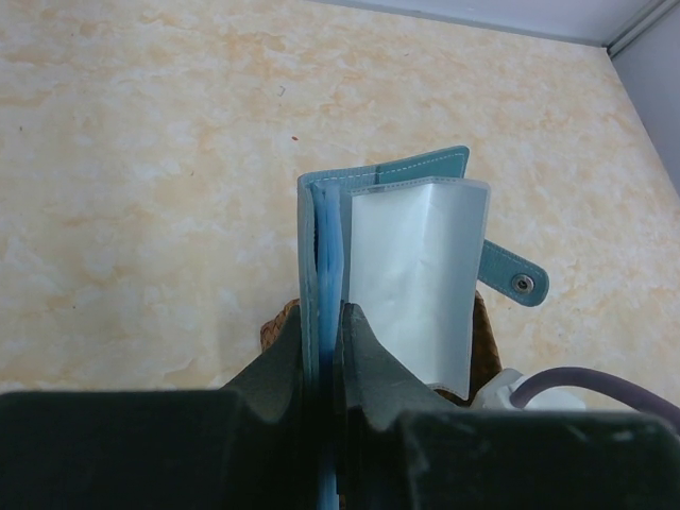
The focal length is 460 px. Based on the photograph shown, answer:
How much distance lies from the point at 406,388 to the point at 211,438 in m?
0.05

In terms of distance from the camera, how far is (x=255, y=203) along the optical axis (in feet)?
1.52

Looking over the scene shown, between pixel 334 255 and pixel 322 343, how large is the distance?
2.5 cm

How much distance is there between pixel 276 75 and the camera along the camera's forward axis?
1.759 ft

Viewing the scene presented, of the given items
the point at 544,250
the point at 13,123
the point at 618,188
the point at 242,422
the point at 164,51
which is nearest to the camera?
the point at 242,422

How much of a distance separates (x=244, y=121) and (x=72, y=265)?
228 millimetres

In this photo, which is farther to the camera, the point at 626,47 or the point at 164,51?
the point at 626,47

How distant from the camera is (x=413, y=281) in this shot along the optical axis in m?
0.18

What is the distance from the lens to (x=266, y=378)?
87 millimetres

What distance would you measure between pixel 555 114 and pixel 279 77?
436 millimetres

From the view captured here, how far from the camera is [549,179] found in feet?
2.12

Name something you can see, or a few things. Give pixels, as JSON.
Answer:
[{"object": "card holder", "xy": [387, 168]}]

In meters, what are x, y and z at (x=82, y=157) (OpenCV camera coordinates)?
(-0.238, -0.090, 0.416)

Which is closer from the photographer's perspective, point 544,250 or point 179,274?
point 179,274

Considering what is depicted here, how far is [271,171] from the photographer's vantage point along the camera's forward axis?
48.4cm

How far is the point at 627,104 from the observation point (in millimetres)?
798

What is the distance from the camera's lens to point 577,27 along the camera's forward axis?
80.9 cm

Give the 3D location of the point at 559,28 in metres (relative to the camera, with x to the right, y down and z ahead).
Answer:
(0.381, -0.394, 0.800)
